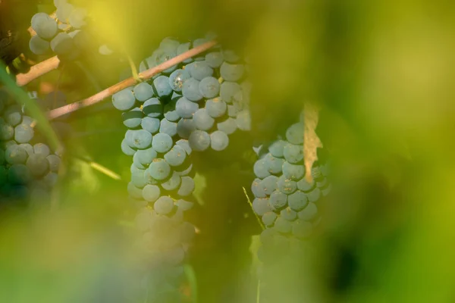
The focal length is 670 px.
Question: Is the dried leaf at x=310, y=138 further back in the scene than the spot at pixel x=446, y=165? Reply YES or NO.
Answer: YES

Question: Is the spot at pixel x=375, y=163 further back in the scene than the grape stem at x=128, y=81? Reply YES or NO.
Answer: NO

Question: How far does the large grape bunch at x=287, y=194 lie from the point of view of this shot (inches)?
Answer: ~19.6 inches

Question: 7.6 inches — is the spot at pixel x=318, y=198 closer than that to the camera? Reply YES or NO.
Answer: NO

